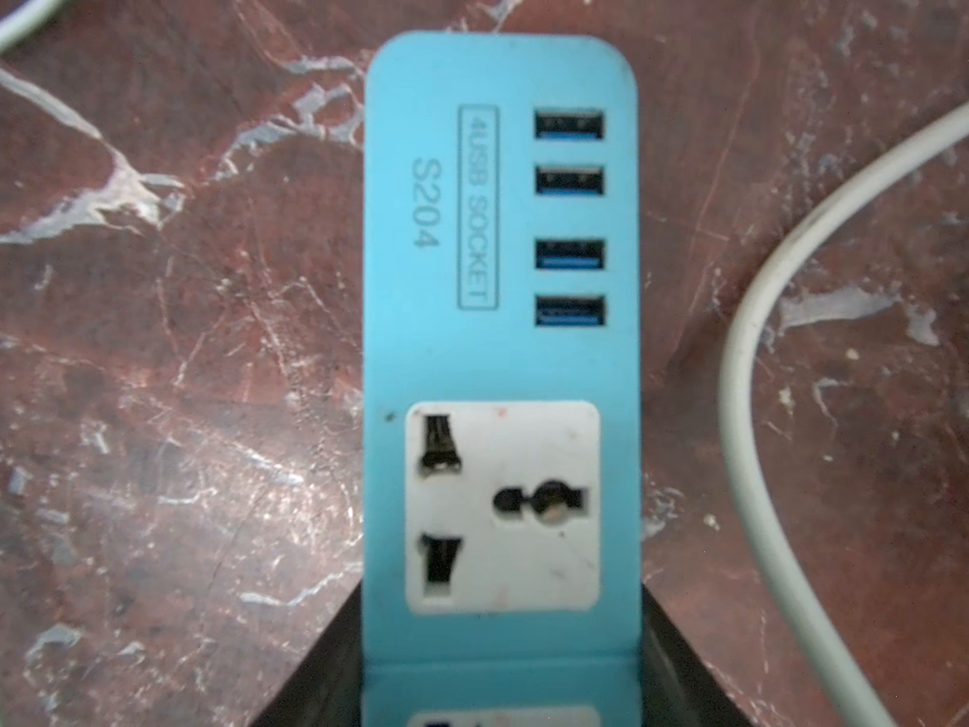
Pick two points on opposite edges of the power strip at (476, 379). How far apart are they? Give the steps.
Real span ≈ 4.8 cm
Opposite edges: (364, 379), (638, 379)
Span in pixels = 638 - 364 = 274 px
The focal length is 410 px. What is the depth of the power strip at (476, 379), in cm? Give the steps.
Depth = focal length · real span / span in pixels = 410 · 4.8 / 274 = 7.2 cm
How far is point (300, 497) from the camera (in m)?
0.113
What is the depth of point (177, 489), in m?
0.111
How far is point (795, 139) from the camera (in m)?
0.109
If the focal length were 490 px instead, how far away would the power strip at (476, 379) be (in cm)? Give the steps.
Depth = focal length · real span / span in pixels = 490 · 4.8 / 274 = 8.6 cm
